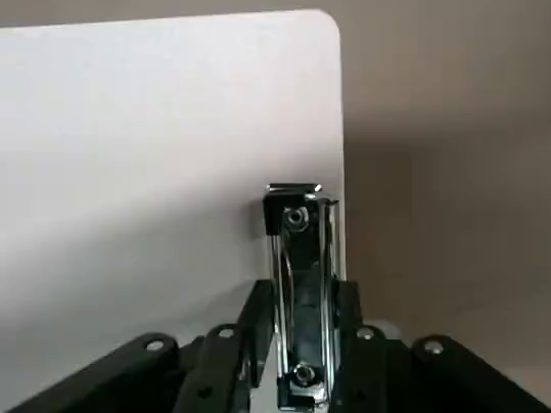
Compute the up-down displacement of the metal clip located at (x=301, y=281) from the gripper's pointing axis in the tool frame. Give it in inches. 0.4 inches up
